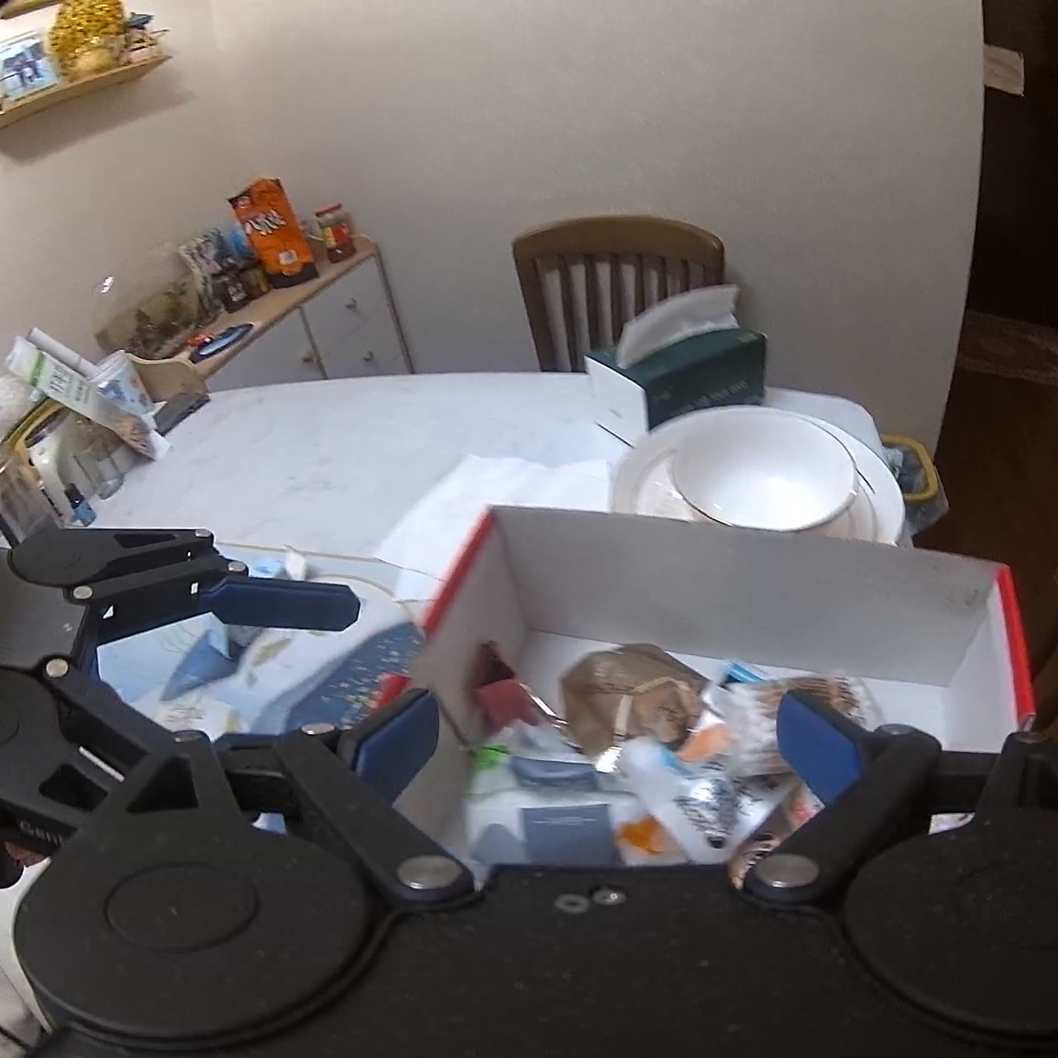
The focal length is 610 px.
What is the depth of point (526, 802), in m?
0.263
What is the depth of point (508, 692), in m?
0.313
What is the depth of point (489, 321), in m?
1.299
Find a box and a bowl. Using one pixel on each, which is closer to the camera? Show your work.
Box: at (711, 369), depth: about 49.9 cm
Bowl: at (770, 468), depth: about 38.4 cm
Compare the depths: 38.4 < 49.9
Closer: bowl
